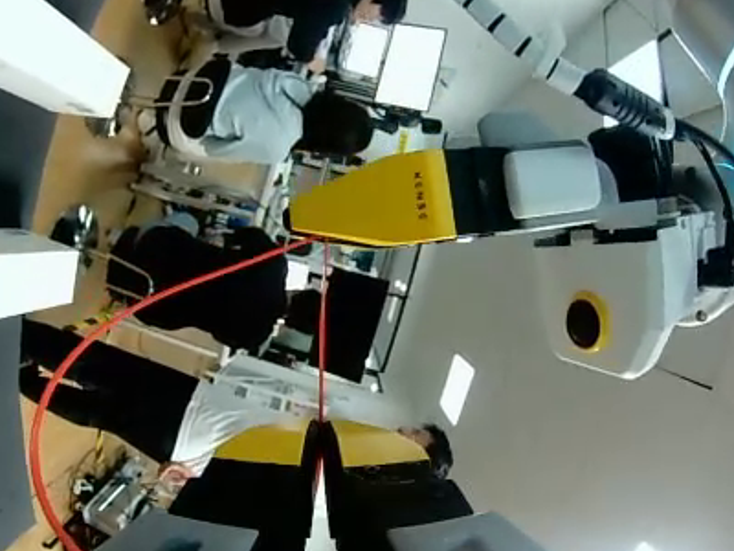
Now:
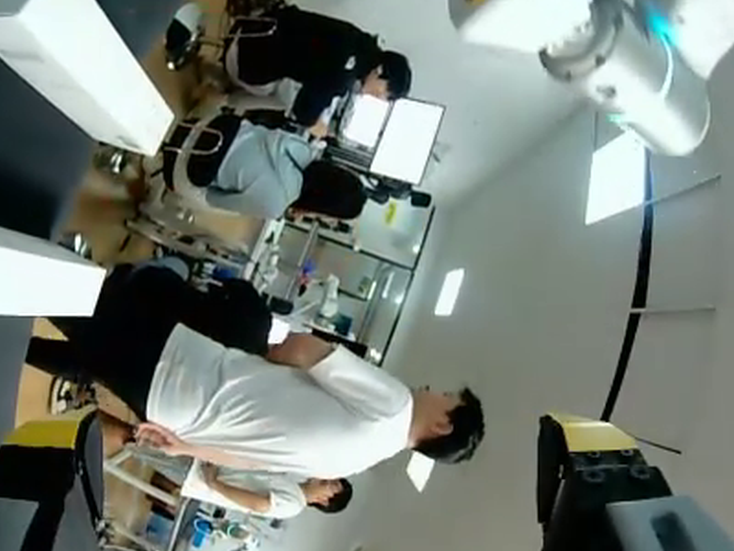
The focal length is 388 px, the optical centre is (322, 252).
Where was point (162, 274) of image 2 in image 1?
[169, 234]
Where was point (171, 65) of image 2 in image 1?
[154, 20]
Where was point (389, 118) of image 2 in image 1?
[390, 46]
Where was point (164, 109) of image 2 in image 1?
[119, 67]
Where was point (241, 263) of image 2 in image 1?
[252, 210]
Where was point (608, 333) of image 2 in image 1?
hidden
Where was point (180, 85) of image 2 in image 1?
[166, 38]
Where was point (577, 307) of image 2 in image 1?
hidden
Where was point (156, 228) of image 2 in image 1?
[162, 186]
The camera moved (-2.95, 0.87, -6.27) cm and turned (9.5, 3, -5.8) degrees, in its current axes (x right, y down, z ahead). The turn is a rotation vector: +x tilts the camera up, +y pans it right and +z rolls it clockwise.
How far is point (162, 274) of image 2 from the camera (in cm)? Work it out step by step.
Match in image 1: (169, 234)
Lens distortion: too large to triangulate
Depth ≈ 142.5 cm
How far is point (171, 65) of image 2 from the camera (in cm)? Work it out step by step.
Match in image 1: (154, 20)
Lens distortion: too large to triangulate
Depth ≈ 172.7 cm
